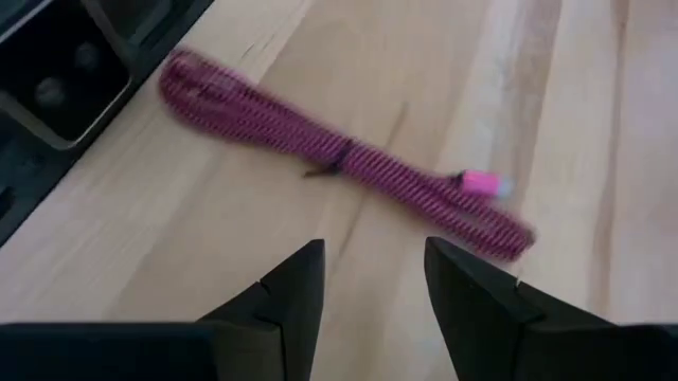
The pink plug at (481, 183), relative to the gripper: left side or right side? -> Right.
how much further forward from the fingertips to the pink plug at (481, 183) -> 54 mm.
